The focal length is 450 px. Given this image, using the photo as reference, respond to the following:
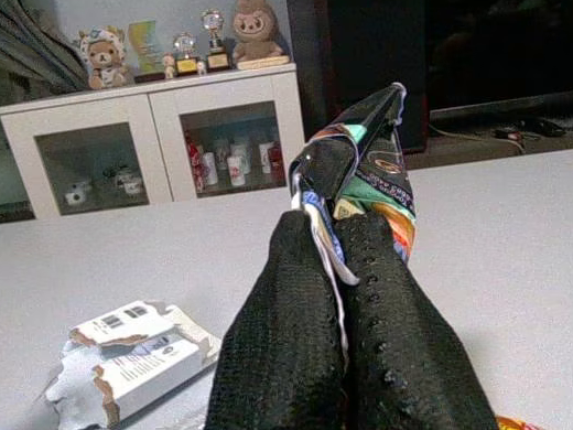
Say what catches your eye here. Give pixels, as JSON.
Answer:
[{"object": "limp wrapper", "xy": [356, 164]}]

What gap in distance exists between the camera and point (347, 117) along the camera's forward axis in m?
0.146

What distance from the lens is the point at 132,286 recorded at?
0.480 m

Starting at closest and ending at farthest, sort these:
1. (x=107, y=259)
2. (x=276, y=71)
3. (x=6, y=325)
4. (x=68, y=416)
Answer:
(x=68, y=416) < (x=6, y=325) < (x=107, y=259) < (x=276, y=71)

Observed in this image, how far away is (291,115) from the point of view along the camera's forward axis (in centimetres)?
108.4

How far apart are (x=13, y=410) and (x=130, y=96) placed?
0.867 m

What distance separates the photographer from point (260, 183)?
1191 millimetres

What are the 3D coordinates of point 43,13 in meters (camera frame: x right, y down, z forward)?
(-0.700, -0.580, 1.270)

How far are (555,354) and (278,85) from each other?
2.919 ft

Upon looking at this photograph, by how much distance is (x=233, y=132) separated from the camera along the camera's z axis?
114.4 centimetres

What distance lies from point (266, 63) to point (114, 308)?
31.58 inches

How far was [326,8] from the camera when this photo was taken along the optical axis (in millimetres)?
1031

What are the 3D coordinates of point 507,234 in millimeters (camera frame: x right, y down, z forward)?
(228, 20, 455)

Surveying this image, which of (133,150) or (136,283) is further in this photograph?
(133,150)

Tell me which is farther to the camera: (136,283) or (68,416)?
(136,283)

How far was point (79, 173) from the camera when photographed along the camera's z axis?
1163 mm

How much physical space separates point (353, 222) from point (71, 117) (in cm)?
114.3

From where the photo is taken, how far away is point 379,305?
0.068 m
